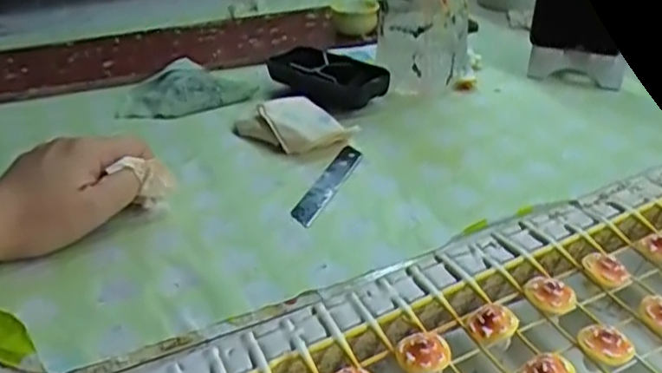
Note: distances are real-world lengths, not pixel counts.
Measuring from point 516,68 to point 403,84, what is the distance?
0.129 meters

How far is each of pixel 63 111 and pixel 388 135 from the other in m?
0.304

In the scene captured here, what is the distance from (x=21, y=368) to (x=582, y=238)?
268 mm

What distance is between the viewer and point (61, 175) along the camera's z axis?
0.372m

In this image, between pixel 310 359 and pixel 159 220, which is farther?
pixel 159 220

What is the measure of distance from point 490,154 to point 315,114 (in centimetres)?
13.5

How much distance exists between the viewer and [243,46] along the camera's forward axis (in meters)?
0.683

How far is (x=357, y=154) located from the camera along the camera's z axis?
1.554 feet

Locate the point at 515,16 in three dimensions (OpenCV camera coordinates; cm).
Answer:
(20.9, -19.2, 73.8)

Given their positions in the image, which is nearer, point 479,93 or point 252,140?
point 252,140

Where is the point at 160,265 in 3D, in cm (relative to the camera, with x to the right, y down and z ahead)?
(-9.5, 4.4, 36.5)

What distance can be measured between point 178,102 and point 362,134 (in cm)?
16.6

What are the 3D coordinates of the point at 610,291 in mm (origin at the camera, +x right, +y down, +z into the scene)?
(118, 44, 275)

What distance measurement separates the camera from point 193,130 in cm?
52.2

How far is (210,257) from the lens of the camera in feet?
1.221

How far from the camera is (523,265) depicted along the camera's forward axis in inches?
11.59

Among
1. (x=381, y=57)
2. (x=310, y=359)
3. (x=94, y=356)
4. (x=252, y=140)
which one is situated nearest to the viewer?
(x=310, y=359)

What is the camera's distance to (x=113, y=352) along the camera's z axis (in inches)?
12.11

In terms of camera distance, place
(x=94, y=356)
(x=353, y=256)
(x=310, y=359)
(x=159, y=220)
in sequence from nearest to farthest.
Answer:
(x=310, y=359) < (x=94, y=356) < (x=353, y=256) < (x=159, y=220)

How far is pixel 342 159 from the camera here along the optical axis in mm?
466

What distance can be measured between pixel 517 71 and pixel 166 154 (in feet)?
1.084

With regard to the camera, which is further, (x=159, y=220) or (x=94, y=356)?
(x=159, y=220)

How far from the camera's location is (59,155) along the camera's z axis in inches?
15.10
